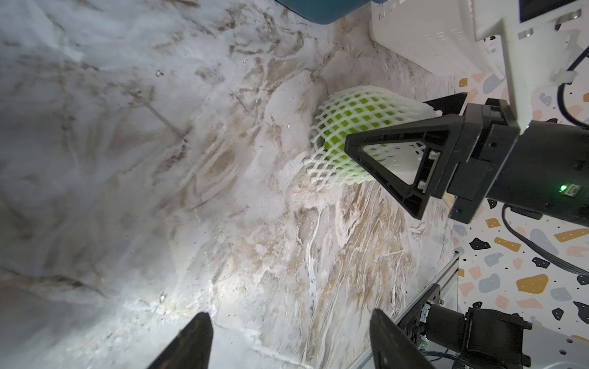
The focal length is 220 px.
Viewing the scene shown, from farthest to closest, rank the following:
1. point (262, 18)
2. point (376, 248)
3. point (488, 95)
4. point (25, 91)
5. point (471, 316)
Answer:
point (488, 95), point (471, 316), point (376, 248), point (262, 18), point (25, 91)

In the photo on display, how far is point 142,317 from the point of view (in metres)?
0.12

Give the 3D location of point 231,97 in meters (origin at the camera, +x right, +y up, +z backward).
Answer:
(-0.046, 0.059, -0.166)

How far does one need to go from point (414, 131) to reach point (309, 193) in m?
0.10

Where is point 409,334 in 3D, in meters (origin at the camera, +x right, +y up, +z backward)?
(0.201, -0.246, -0.380)

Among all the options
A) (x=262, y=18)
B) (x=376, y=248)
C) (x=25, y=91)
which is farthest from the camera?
(x=376, y=248)

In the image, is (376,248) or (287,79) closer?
(287,79)

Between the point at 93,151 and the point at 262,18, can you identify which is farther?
the point at 262,18

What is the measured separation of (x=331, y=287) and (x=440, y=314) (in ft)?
0.98

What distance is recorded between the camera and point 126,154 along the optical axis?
12.3cm

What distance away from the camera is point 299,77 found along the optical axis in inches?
8.40

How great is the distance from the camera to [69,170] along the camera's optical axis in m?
0.11

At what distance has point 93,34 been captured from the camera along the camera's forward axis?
115mm

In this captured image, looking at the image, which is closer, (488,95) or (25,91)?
(25,91)

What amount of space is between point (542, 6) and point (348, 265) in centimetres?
23.9

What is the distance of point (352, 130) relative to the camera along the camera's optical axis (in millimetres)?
204

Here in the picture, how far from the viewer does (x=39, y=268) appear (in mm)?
99

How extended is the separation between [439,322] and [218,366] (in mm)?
414

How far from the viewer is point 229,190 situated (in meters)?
0.16

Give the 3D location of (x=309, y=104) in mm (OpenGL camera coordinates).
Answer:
(14, 72, -223)

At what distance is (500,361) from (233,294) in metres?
0.41

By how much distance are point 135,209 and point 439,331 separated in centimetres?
49.7

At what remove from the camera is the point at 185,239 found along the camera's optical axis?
143 mm
